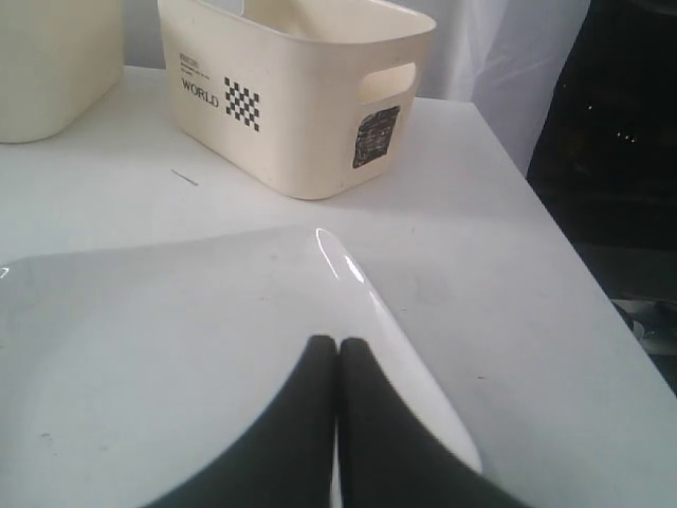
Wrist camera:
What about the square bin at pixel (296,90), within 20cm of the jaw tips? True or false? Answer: false
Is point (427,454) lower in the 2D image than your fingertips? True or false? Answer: True.
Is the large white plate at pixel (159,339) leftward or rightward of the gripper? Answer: I'd say left.
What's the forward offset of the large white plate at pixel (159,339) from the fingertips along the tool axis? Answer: It's 0.181m.
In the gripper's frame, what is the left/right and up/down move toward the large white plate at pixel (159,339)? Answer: You'd move 0.107m to the left and 0.103m down.
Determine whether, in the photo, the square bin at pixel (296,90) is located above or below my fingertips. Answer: In the photo, the square bin at pixel (296,90) is above the fingertips.
